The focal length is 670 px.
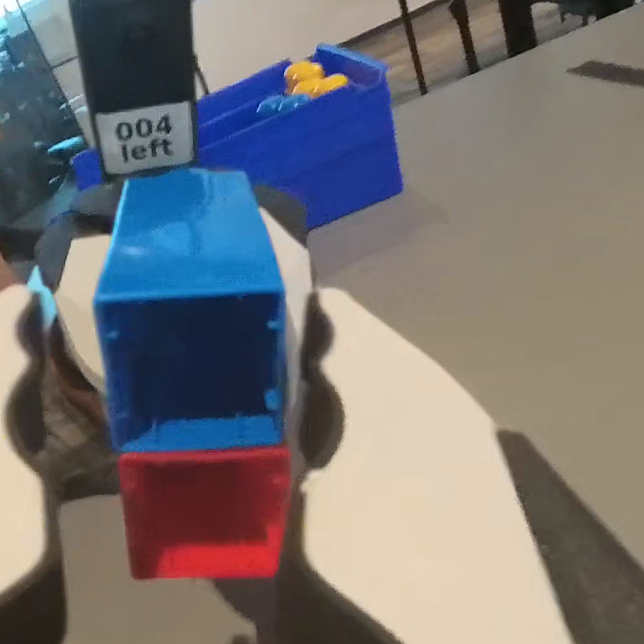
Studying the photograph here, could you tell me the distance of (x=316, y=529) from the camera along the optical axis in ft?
0.253

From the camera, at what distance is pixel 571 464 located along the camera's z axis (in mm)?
295

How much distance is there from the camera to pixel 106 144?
27.2 centimetres

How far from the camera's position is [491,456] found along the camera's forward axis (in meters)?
0.094
